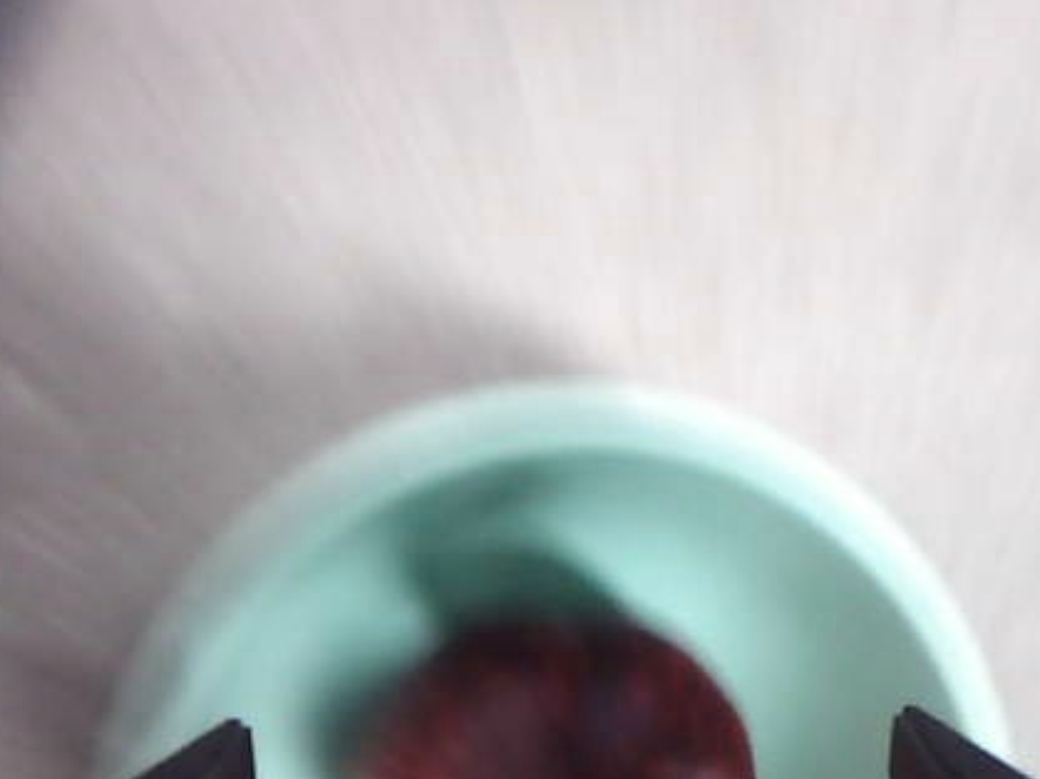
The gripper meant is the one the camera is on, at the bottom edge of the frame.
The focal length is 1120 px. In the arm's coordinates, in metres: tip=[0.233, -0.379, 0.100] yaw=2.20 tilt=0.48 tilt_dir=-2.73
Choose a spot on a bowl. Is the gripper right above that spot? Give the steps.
Bowl: at (857, 599)
Where the gripper would land: (562, 718)
Error right in the picture ≈ 0.045 m
Error up in the picture ≈ 0.016 m
Picture right, in the arm's axes = (cos(yaw), sin(yaw)) = (cos(2.20), sin(2.20)) = (-0.589, 0.808)
Picture up, in the arm's axes = (-sin(yaw), cos(yaw)) = (-0.808, -0.589)
Move = error right × picture right + error up × picture up = 0.045 × (-0.589, 0.808) + 0.016 × (-0.808, -0.589) = (-0.039, 0.027) m
Target = tip + move = (0.233, -0.379) + (-0.039, 0.027) = (0.194, -0.352) m
Length of the move = √((-0.039)² + 0.027²) = 0.047 m
Lined up (within 0.02 m)? 0.047 ≥ 0.02, so no
